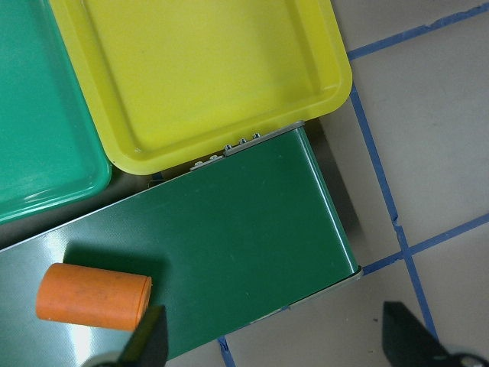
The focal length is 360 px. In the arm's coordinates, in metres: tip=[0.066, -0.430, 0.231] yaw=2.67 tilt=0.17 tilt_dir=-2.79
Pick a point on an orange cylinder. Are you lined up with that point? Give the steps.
Orange cylinder: at (75, 294)
Spot straight below the gripper: (239, 249)
Error right in the image: about -0.138 m
Error up in the image: about -0.029 m
Image right, in the arm's axes = (cos(yaw), sin(yaw)) = (cos(2.67), sin(2.67)) = (-0.891, 0.454)
Image up, in the arm's axes = (-sin(yaw), cos(yaw)) = (-0.454, -0.891)
Move = error right * image right + error up * image up = -0.138 * (-0.891, 0.454) + (-0.029) * (-0.454, -0.891) = (0.136, -0.037) m
Target = tip + move = (0.066, -0.430) + (0.136, -0.037) = (0.202, -0.467) m
Distance to move = sqrt(0.136^2 + (-0.037)^2) = 0.141 m
Lined up (within 0.02 m)? 0.141 >= 0.02, so no
